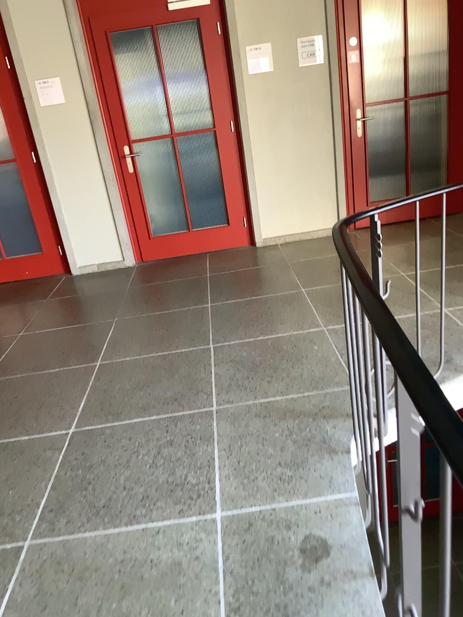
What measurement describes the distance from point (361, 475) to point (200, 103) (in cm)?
385

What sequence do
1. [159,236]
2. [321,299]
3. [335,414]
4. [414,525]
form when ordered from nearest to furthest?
[414,525] < [335,414] < [321,299] < [159,236]

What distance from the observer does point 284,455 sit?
2090 millimetres

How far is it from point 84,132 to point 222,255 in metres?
1.61

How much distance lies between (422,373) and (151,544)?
1.27 metres

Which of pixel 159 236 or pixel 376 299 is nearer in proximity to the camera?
pixel 376 299

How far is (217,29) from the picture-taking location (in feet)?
14.0

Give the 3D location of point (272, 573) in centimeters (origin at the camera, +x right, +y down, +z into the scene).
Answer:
(12, 82, 159)

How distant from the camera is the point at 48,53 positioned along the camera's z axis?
167 inches

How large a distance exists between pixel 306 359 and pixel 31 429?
57.0 inches

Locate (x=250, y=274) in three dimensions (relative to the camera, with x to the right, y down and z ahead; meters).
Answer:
(0.15, -0.26, 4.18)

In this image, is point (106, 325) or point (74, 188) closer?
point (106, 325)

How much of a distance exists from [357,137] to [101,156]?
231 centimetres

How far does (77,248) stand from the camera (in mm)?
4840

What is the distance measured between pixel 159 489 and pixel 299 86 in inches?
144

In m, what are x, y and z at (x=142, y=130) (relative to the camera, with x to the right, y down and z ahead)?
(-0.81, -1.58, 4.61)

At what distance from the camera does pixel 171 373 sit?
2.86 meters

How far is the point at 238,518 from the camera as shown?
1808 mm

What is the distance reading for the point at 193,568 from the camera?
1641 millimetres

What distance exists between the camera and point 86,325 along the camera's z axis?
3691mm

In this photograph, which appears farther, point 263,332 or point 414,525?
point 263,332

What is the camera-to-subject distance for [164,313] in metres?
3.69

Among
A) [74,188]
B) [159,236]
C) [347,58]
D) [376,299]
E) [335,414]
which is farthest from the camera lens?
[159,236]
